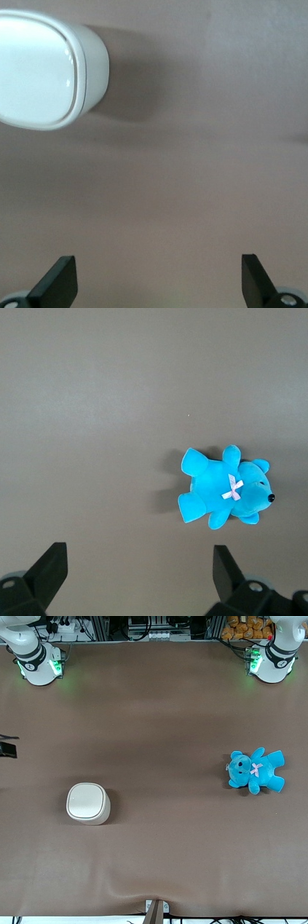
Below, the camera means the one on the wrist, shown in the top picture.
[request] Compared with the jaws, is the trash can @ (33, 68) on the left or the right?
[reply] left
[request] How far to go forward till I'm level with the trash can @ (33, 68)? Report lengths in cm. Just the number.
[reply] 17.6
